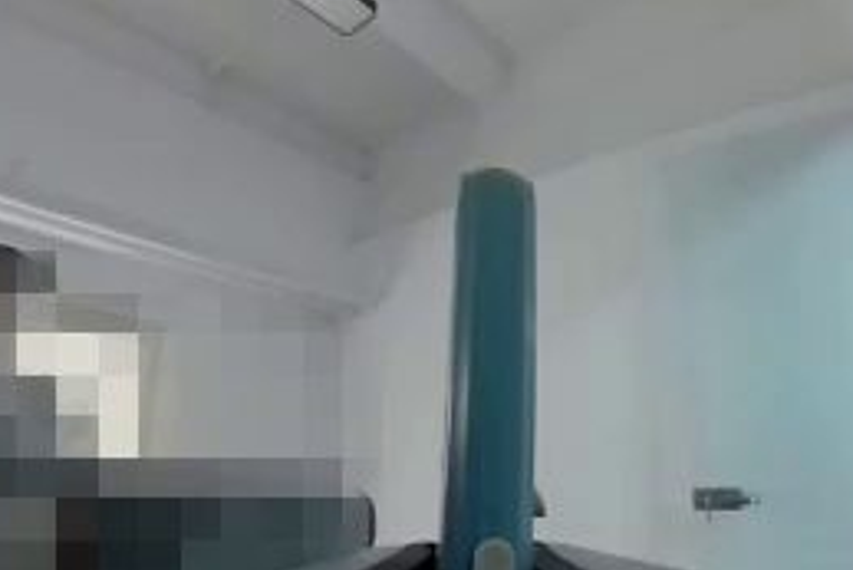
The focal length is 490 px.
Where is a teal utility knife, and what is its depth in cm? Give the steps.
Pixel: (489, 459)
Edge pixels: (444, 474), (533, 479)
Apparent size = √((533 − 444)² + (479 − 474)²) = 89 px
Real size ≈ 1.6 cm
Depth = focal length × real size ÷ apparent size = 490 × 1.6 ÷ 89 = 8.8 cm
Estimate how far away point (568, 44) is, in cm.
262.3
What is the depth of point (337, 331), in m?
3.301
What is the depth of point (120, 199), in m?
2.136
